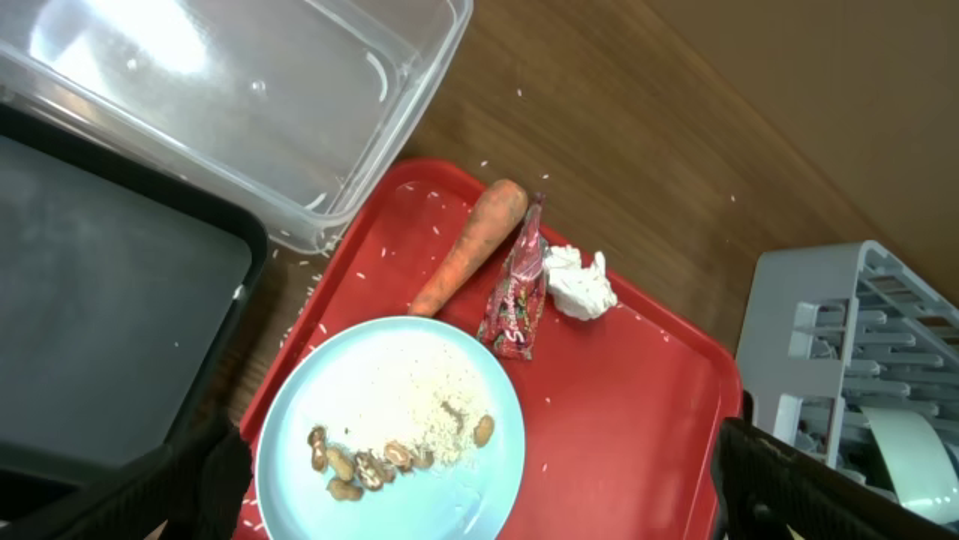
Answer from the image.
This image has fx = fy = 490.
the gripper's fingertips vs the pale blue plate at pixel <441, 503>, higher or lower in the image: higher
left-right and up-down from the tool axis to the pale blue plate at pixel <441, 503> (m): 0.03 left and 0.23 down
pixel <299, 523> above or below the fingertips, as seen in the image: below
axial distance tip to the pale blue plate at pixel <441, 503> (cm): 17
